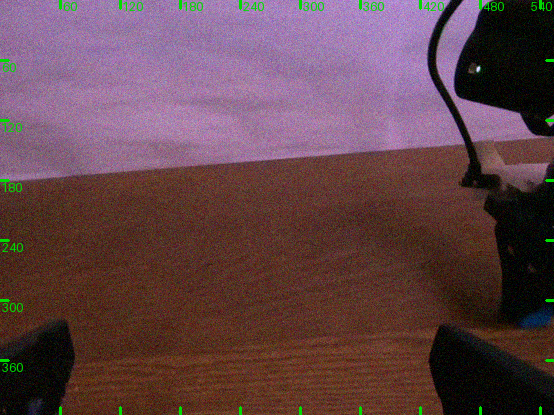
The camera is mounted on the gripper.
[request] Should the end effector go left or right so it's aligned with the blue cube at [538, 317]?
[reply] right
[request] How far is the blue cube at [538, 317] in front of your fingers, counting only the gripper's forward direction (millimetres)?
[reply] 170
